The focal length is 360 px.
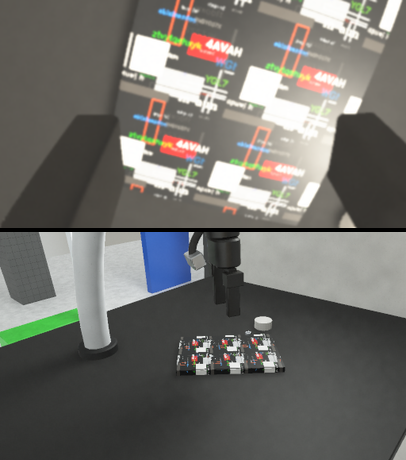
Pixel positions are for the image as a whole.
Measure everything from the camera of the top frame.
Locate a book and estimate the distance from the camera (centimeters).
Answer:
(254, 44), 20.2 centimeters

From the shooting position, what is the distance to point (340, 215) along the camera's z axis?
0.896ft

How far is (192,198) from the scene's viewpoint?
0.251 m

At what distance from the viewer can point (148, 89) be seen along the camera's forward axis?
0.706ft

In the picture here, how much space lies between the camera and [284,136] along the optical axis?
0.747 ft

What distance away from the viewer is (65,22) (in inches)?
8.25
